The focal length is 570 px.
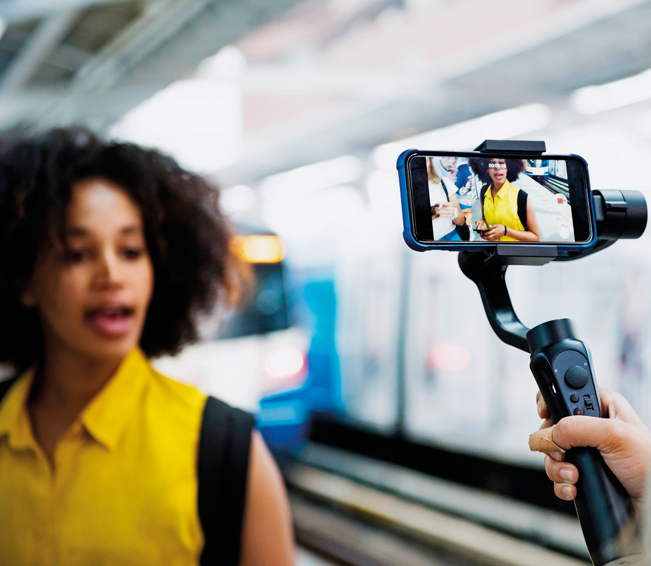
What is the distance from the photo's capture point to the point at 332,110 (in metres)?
5.80

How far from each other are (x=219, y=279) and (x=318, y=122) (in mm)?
4878

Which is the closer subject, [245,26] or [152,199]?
[152,199]

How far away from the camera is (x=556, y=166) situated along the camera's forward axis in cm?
67

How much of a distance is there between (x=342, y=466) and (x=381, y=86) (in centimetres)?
332

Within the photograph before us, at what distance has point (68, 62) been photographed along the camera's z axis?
4348 millimetres

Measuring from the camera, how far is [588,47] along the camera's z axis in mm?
3889

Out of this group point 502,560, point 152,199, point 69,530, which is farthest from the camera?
point 502,560

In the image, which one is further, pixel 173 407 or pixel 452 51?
pixel 452 51

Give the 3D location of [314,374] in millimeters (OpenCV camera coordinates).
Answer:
(-113, 944, 5898)

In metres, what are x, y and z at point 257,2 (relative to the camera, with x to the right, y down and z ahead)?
(-0.35, -1.46, 2.97)

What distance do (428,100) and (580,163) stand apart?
4.66 meters

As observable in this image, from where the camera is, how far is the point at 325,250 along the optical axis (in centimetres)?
602

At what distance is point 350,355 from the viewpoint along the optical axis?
5746 millimetres

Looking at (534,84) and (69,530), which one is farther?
(534,84)

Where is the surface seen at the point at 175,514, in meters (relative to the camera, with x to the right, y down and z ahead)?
(-0.27, 0.42, 1.04)

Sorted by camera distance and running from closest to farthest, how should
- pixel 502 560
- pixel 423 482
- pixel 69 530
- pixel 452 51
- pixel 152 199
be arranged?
pixel 69 530, pixel 152 199, pixel 502 560, pixel 423 482, pixel 452 51

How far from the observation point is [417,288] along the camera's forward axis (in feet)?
16.2

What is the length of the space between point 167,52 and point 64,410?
317cm

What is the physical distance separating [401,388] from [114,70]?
3.46 m

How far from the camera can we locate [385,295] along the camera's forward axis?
532 cm

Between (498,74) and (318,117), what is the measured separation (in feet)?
6.72

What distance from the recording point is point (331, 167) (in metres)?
7.52
